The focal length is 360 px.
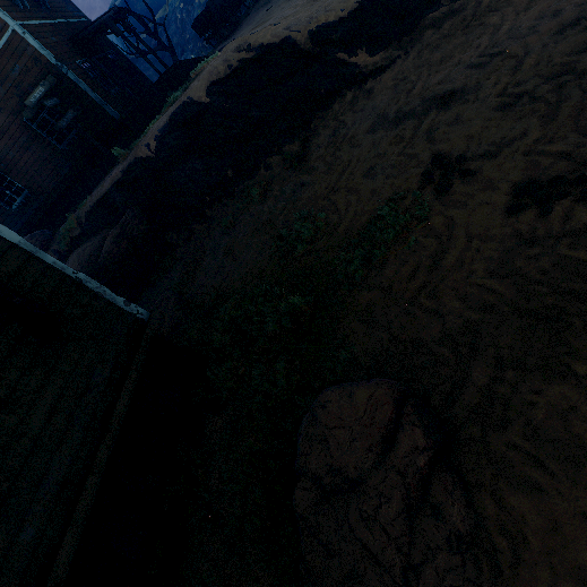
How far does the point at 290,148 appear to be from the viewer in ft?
27.7

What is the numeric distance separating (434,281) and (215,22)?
1981 centimetres

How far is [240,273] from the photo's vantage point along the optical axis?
6747mm

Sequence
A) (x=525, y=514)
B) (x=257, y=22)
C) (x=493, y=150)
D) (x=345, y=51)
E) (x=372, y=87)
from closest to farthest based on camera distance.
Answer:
(x=525, y=514)
(x=493, y=150)
(x=372, y=87)
(x=345, y=51)
(x=257, y=22)

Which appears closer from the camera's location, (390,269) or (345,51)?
(390,269)

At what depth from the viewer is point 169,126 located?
402 inches

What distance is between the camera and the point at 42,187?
15894 mm

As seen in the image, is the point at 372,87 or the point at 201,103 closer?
the point at 372,87

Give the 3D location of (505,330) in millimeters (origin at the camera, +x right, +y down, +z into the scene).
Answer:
(1672, 290, 2838)

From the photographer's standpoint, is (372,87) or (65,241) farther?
(65,241)

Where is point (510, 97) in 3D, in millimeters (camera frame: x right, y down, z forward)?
(2691, -2432, 4400)

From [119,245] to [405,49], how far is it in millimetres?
8536

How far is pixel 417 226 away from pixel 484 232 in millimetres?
747

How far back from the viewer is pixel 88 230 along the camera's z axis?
11.7 meters

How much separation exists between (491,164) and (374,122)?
3230mm

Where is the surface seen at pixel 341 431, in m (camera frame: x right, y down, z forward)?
(0.38, 1.09, 2.88)

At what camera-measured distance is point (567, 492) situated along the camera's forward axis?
2.06 metres

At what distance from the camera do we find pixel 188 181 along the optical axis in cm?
1002

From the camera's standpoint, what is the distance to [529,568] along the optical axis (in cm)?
201

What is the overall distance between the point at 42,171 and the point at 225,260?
1300 cm

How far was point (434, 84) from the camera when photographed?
589 cm

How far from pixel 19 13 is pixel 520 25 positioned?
1678cm

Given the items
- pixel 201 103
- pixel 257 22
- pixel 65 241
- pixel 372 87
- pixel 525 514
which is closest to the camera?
pixel 525 514
